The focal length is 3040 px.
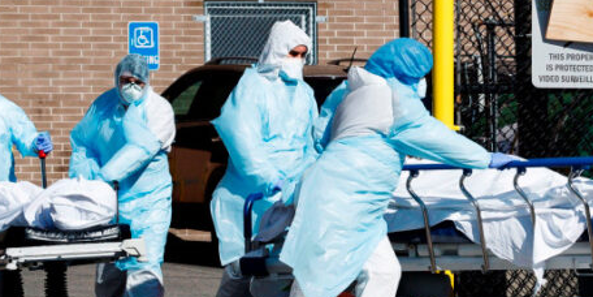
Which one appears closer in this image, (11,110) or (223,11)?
(11,110)

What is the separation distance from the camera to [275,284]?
48.5ft

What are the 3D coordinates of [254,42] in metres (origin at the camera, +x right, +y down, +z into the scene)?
(-0.53, -1.32, 37.82)

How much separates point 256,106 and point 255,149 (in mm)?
349

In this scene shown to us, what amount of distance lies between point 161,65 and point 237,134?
834 inches

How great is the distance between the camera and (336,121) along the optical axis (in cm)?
1384

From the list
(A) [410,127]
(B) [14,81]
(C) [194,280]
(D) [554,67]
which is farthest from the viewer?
(B) [14,81]

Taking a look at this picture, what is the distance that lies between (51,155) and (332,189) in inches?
900

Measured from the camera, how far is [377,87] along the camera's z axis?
1360 cm

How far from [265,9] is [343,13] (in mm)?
974

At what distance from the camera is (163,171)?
17937 millimetres

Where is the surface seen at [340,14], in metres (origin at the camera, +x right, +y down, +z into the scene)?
(0.54, -1.66, 37.74)

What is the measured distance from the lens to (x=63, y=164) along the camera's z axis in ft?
119

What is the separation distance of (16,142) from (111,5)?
731 inches

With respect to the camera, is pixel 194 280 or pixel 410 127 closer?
pixel 410 127

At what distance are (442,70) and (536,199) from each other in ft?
7.26

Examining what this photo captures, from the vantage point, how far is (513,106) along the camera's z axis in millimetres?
17731

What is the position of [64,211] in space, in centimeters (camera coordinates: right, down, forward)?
(-121, 33, 1587)

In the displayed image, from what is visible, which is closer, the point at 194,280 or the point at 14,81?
the point at 194,280

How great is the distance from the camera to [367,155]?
1352 cm

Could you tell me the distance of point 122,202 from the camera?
1752 centimetres

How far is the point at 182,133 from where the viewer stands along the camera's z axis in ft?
93.8

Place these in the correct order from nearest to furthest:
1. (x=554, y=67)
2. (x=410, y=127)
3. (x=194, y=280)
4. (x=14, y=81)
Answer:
(x=410, y=127)
(x=554, y=67)
(x=194, y=280)
(x=14, y=81)
